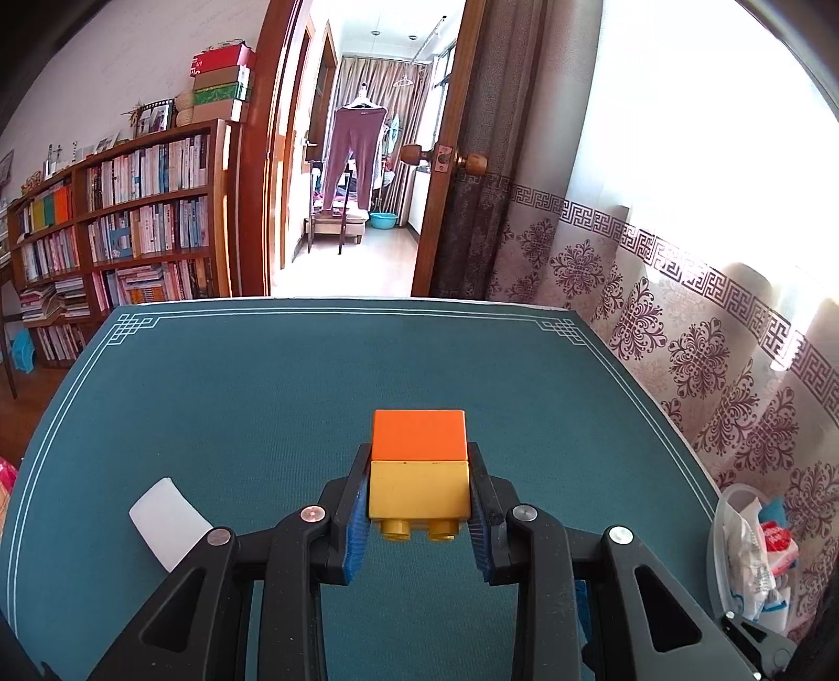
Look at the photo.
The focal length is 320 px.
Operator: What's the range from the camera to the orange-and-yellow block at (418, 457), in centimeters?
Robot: 10.2 cm
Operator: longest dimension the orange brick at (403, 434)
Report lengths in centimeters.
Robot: 3.1 cm
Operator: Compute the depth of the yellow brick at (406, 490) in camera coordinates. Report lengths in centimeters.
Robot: 9.6 cm
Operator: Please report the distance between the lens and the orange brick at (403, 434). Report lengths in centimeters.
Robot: 10.7 cm
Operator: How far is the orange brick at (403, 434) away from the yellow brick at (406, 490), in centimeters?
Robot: 2.0 cm
